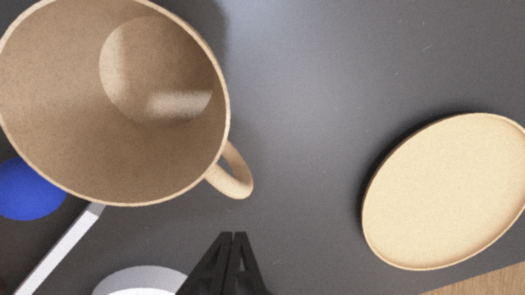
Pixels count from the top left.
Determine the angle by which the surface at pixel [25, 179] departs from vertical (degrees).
41 deg
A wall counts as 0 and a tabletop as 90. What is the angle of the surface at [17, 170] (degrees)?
29 deg
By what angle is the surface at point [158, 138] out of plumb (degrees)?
6 deg
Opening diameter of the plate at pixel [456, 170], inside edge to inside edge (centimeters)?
15.5 centimeters
